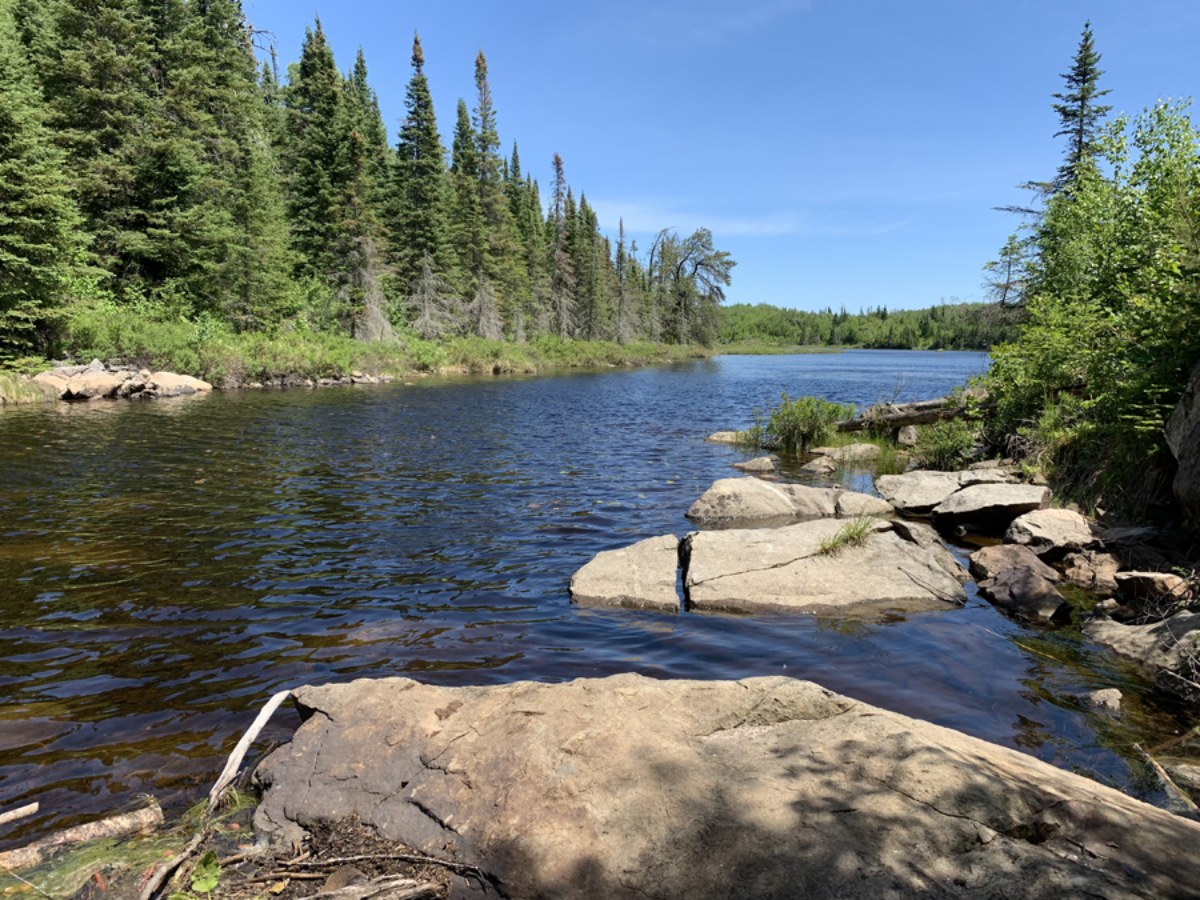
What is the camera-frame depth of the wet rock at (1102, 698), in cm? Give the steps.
Edges: (1077, 694), (1121, 704)
Physical size across the view ≈ 35.0 cm
Size in pixels = √((1121 - 1077)² + (704 - 694)²) = 45 px
Focal length ≈ 630 px
Depth = focal length × physical size / size in pixels = 630 × 35.0 / 45 = 490.0 cm
